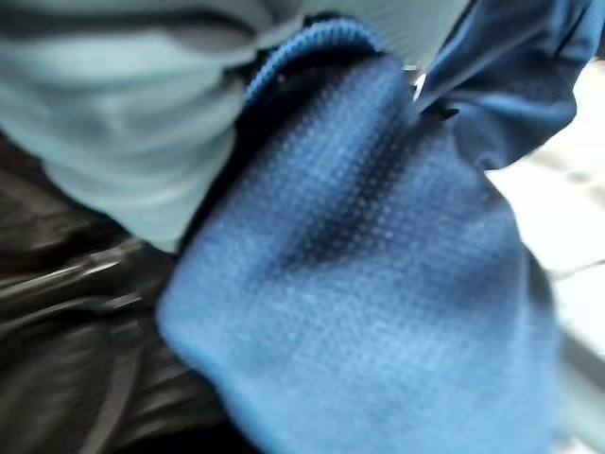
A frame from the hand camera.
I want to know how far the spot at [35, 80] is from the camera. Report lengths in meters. 0.047 m
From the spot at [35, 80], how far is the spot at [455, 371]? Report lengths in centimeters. 10.2 cm
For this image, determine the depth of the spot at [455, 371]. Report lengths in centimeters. 7.3 cm
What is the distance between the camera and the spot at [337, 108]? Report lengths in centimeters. 6.5 cm
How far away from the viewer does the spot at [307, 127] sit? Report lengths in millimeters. 65 mm
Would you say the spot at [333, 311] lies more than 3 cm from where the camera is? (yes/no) yes
